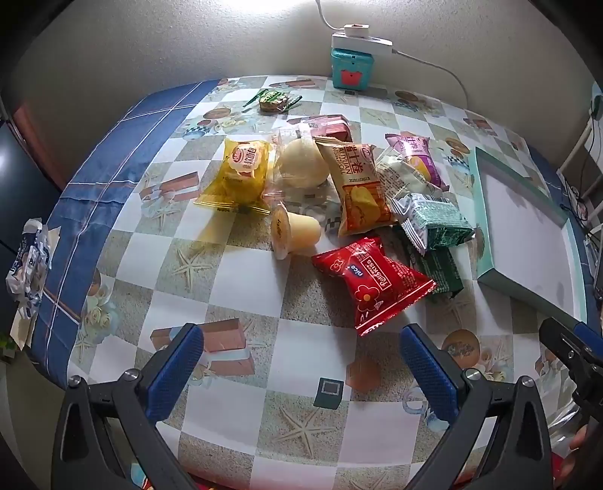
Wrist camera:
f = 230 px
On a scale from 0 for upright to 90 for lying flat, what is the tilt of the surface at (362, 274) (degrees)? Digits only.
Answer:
80
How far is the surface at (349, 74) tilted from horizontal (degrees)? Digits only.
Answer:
82
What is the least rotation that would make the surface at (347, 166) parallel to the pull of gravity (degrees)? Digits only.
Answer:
67
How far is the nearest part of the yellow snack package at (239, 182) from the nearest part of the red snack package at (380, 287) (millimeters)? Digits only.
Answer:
69
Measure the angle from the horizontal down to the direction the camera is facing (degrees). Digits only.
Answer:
62
